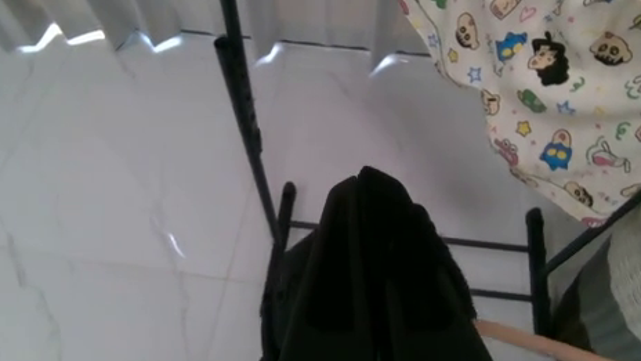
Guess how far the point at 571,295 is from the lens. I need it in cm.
~105 cm

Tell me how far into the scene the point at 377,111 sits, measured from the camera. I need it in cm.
~149 cm

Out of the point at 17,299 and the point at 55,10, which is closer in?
the point at 17,299

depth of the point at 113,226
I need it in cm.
~128 cm

